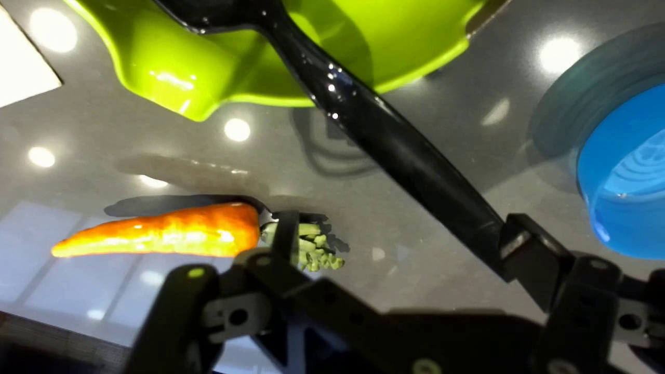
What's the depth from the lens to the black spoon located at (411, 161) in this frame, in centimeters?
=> That's 13.4 centimeters.
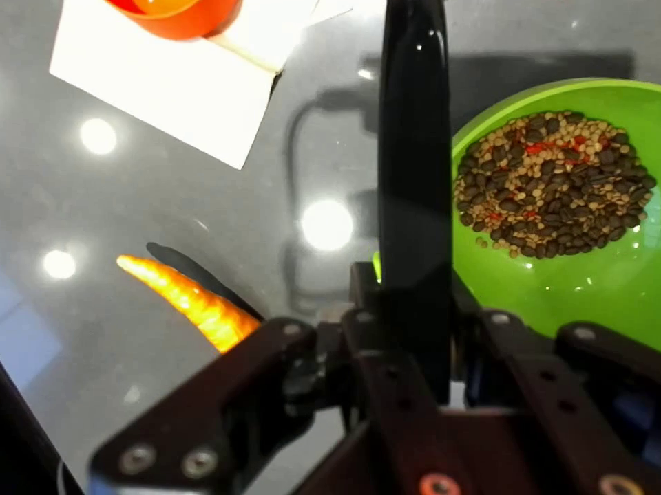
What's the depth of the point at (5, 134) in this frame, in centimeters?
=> That's 41.1 centimeters.
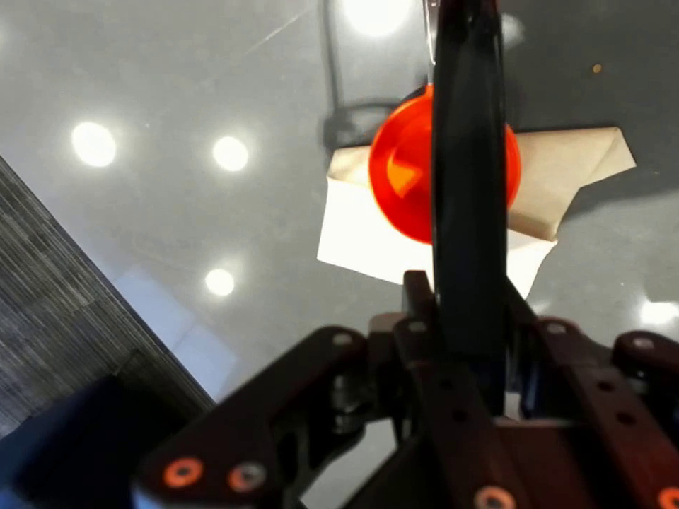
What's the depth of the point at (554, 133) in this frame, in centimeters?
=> That's 32.0 centimeters.
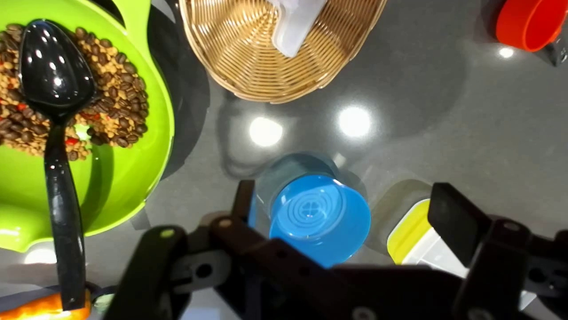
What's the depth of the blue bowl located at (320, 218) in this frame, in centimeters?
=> That's 41.7 centimeters.
